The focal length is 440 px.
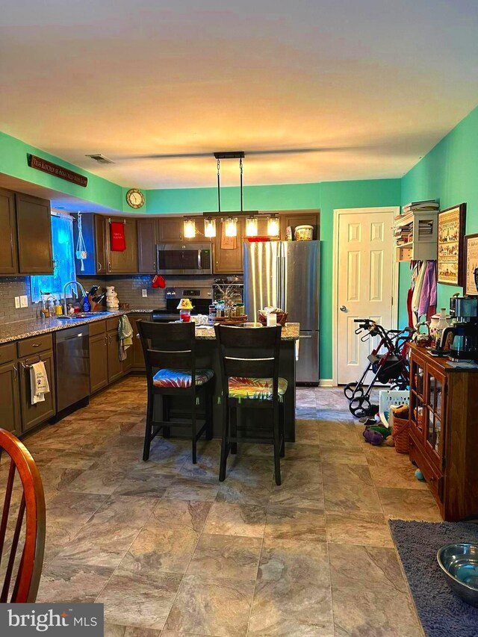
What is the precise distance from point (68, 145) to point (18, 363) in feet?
6.11

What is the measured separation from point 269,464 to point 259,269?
273cm

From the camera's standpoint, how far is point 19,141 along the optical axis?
3.57 metres

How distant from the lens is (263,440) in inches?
121

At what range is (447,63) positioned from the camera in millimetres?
2344

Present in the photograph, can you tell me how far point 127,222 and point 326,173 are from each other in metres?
2.77

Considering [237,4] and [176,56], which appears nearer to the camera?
[237,4]

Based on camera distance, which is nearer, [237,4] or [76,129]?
[237,4]

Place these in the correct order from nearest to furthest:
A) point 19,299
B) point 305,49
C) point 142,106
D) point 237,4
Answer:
point 237,4 → point 305,49 → point 142,106 → point 19,299

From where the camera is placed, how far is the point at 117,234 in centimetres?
598

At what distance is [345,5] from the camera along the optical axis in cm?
183

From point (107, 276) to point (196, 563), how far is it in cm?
496

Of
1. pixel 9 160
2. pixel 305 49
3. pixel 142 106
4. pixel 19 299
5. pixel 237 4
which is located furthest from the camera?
pixel 19 299

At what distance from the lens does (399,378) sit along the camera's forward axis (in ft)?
15.4

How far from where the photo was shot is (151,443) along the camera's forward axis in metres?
3.71

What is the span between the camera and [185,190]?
228 inches

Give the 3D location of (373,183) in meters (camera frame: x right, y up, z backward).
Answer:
(1.59, 1.60, -5.25)

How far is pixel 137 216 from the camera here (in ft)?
20.0

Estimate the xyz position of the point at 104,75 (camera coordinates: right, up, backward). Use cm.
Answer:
(-73, 133, -242)

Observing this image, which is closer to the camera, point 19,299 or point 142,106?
point 142,106

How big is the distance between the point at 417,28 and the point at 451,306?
5.10ft

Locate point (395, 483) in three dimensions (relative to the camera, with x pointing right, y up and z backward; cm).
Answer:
(104, -110, -297)

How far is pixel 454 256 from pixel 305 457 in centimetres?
185
